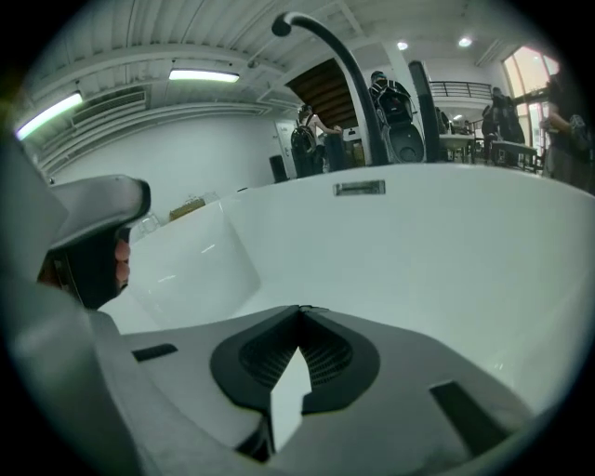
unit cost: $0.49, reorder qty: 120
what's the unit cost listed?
The unit cost is $0.49.
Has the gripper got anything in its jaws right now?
No, I can't see any object held in the jaws.
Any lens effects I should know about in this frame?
Strong fisheye distortion with dark, vignetted corners.
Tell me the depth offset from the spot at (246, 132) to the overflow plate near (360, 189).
-290 cm.
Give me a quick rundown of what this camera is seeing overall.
The view is from inside or just over a glossy white basin, with grey and black gripper parts in the foreground and a dark curved spout rising behind the rim. Beyond it is a large room with white walls, a ribbed ceiling and lit lamps. Several people are standing in the background, near some furniture and a bright window.
